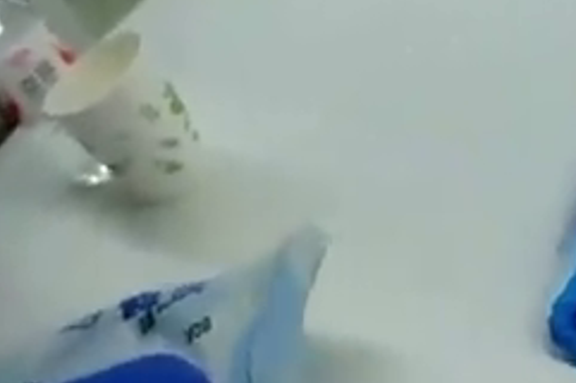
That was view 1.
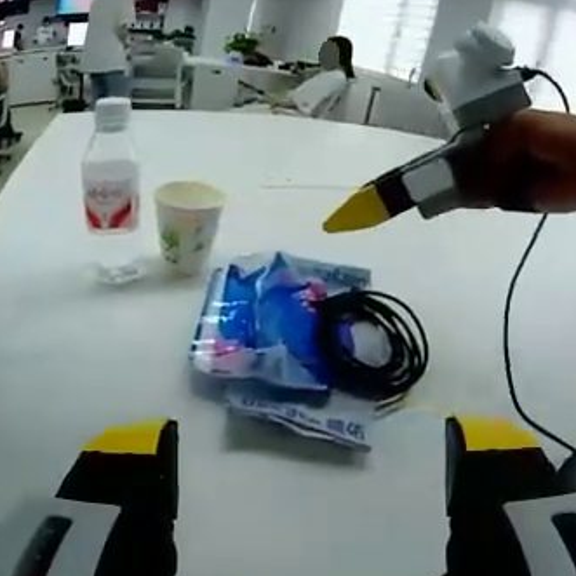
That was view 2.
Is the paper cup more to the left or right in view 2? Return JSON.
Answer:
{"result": "left"}
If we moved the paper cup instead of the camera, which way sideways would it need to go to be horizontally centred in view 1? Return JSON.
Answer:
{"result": "right"}
